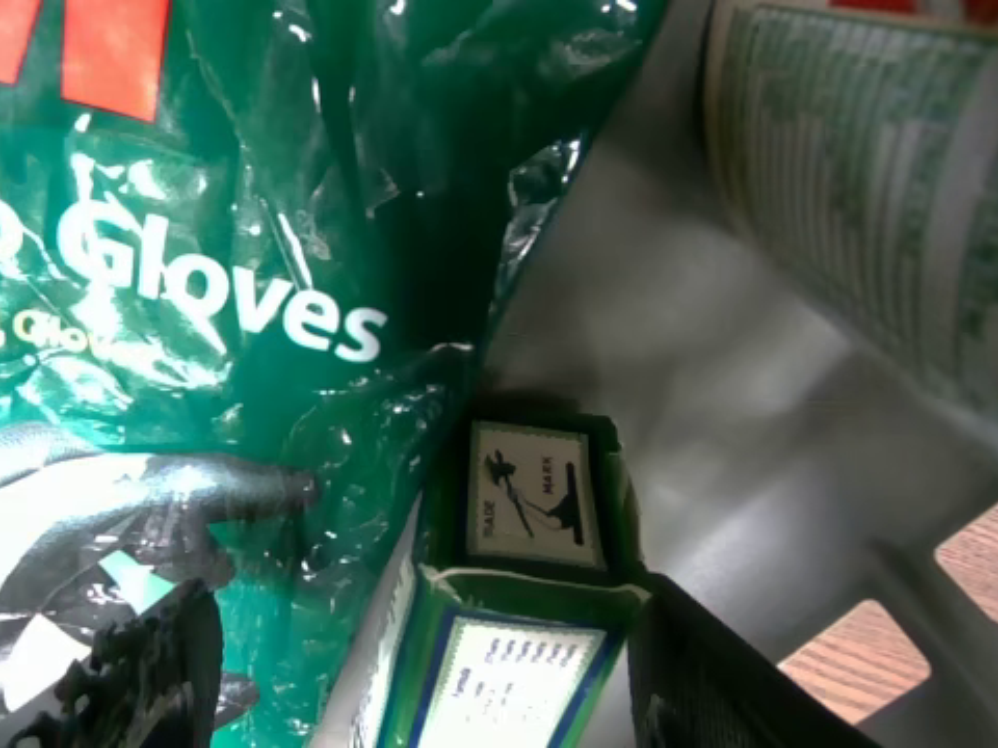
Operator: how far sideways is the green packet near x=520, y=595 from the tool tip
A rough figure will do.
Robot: right 12 mm
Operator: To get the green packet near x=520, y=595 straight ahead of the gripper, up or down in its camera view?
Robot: up
